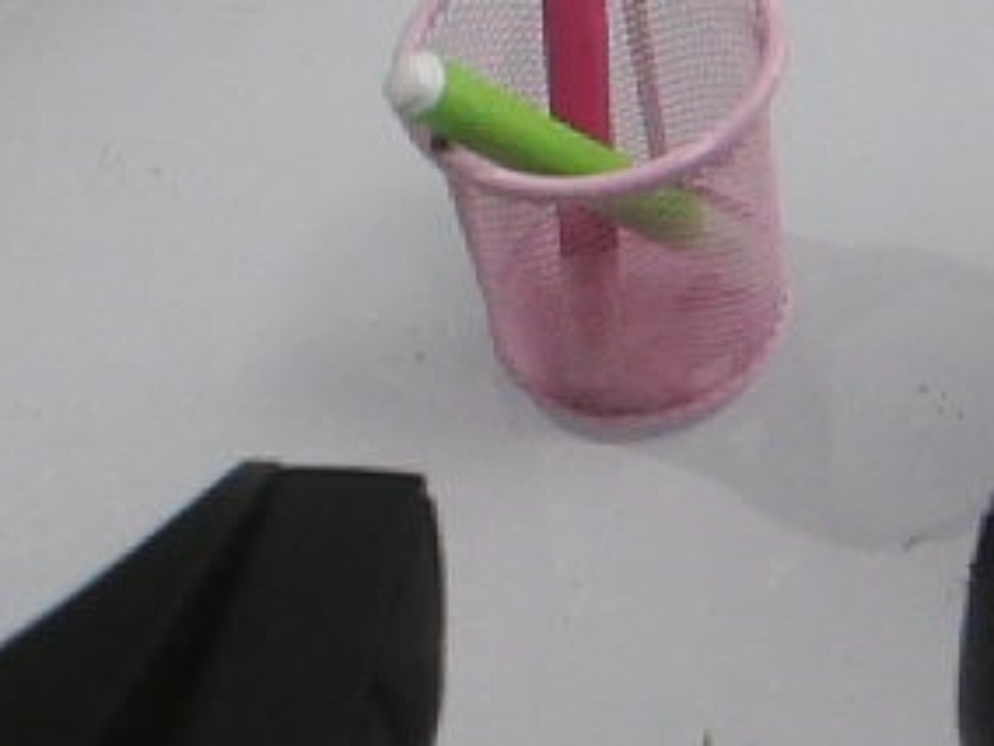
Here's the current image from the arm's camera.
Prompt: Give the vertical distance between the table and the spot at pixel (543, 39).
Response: 7.9 cm

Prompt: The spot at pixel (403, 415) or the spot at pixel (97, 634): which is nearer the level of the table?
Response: the spot at pixel (403, 415)

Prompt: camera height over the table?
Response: 36.6 cm

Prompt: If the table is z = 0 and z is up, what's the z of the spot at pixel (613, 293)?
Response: 5.7 cm

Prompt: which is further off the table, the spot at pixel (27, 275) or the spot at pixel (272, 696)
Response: the spot at pixel (272, 696)

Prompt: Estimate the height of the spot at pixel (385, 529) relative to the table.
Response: 27.5 cm

